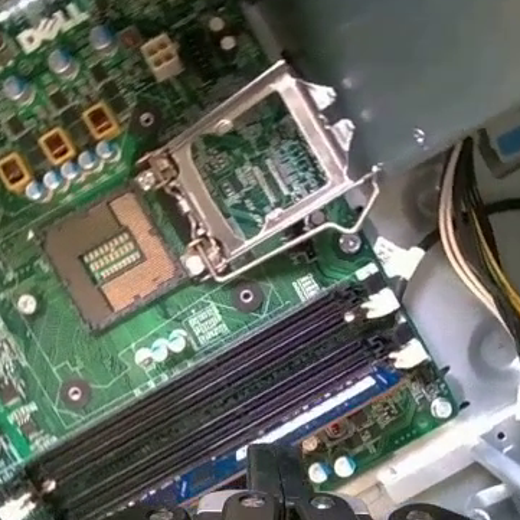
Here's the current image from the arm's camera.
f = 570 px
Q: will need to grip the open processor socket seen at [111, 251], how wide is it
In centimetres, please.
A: Roughly 3.9 centimetres.
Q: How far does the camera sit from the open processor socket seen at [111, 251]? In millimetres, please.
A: 213 millimetres, roughly.
